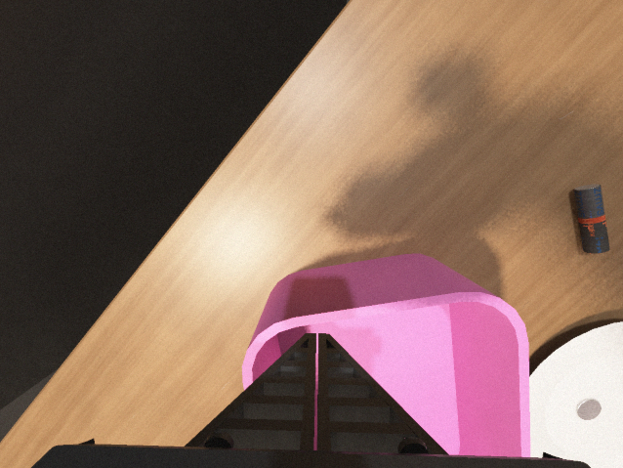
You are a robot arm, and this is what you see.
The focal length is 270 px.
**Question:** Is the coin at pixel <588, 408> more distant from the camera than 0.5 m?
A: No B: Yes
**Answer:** A: No

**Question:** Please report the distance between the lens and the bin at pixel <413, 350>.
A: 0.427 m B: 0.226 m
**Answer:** B: 0.226 m

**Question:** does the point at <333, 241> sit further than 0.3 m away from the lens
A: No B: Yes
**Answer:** A: No

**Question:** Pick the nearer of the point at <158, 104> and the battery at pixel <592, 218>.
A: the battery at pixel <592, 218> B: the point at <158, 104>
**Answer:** A: the battery at pixel <592, 218>

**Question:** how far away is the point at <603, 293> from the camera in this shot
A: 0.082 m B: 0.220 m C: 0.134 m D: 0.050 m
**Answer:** B: 0.220 m

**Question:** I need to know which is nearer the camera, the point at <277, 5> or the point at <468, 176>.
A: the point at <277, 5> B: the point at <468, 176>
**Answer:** B: the point at <468, 176>

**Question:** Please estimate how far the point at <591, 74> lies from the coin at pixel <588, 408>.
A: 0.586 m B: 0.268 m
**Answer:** B: 0.268 m

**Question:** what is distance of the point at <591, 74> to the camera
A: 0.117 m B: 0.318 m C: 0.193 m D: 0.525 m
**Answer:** C: 0.193 m

